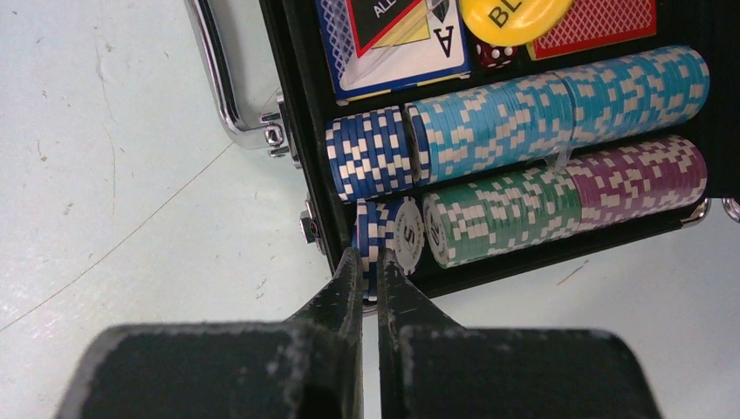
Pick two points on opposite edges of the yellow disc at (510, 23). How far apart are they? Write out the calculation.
Real size ≈ 3.8 cm
Edges: (465, 23), (557, 23)
Size in pixels = 557 - 465 = 92 px
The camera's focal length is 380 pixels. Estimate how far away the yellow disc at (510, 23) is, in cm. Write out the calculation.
Depth = focal length * real size / size in pixels = 380 * 3.8 / 92 = 15.7 cm
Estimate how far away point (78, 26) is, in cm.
17.6
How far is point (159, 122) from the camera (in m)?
0.189
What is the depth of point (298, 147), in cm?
16.6
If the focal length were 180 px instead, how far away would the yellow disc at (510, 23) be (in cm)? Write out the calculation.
Depth = focal length * real size / size in pixels = 180 * 3.8 / 92 = 7.4 cm
